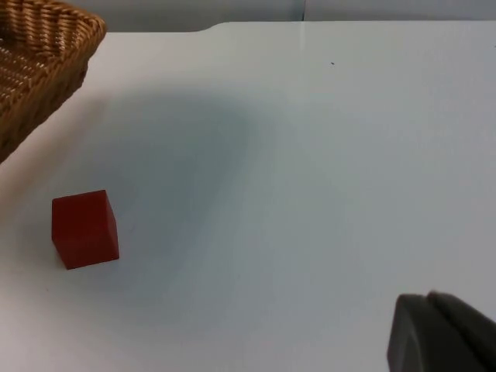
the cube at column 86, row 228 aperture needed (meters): 0.059
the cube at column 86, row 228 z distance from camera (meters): 0.418
